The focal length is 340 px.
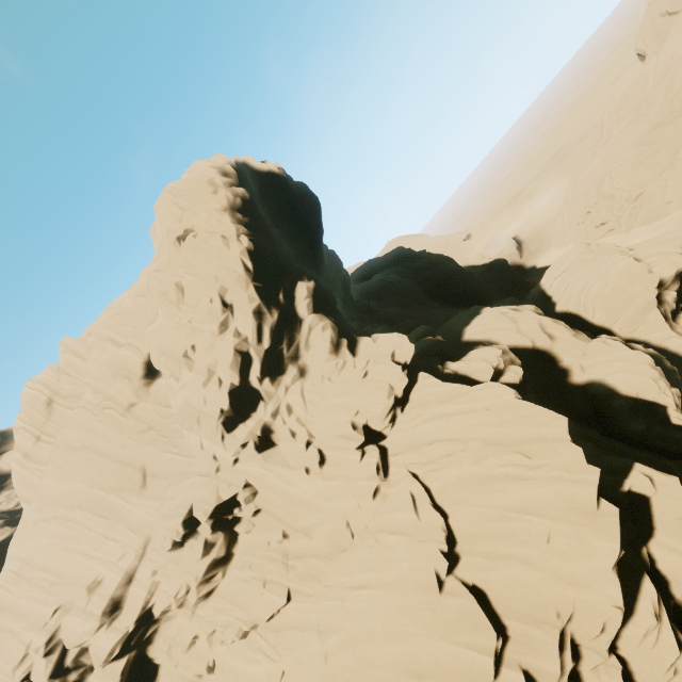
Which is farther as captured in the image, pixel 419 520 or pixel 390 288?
pixel 390 288

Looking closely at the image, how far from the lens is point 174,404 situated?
67.6 ft

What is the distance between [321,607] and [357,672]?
3.31m

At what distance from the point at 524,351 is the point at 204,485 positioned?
23.1 meters

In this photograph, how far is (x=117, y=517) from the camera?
897 inches

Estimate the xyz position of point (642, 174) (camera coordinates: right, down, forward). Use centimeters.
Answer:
(4105, -2274, 4650)

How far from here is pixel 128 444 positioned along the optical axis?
25.5m

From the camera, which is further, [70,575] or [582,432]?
[70,575]

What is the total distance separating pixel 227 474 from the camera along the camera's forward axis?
2008 cm

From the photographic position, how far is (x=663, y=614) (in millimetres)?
11992

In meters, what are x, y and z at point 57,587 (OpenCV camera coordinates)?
(-17.65, 15.33, 21.19)

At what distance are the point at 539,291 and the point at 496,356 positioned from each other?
2339cm

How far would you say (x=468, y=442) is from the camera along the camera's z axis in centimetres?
1585

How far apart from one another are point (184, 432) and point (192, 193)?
1557cm

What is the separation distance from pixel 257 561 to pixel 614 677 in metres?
16.4

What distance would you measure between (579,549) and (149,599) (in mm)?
23284

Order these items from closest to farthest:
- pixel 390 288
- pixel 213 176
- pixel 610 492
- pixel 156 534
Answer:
pixel 610 492 < pixel 156 534 < pixel 213 176 < pixel 390 288

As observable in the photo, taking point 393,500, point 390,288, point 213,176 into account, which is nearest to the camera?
point 393,500

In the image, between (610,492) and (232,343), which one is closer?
(610,492)

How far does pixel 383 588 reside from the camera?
1462 cm

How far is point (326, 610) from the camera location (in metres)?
16.6

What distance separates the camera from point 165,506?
2075cm

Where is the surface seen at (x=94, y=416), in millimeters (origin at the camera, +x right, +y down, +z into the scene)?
(-19465, 5928, 26906)
